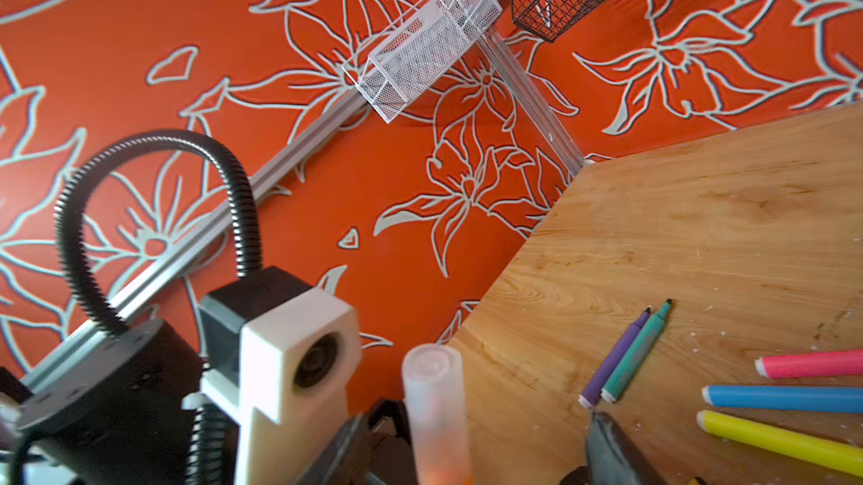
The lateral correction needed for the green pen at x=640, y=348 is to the right.
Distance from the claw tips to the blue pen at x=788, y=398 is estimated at 284 mm.
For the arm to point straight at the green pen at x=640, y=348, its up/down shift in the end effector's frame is 188 mm down.
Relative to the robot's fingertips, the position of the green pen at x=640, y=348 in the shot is higher.
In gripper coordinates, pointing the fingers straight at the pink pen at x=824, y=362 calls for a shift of 249 mm right and 111 mm down.
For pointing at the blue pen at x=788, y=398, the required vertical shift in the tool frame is down.
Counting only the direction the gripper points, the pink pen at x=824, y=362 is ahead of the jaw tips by 125 mm.
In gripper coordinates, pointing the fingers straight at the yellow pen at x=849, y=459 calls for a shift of 224 mm right and 127 mm down.
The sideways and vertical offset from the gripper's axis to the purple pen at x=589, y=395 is 118 mm right and 229 mm down.
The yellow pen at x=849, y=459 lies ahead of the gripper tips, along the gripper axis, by 71 mm.
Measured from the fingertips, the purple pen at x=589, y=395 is 324 mm away.
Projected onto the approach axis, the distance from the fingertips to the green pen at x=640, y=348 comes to 217 mm.
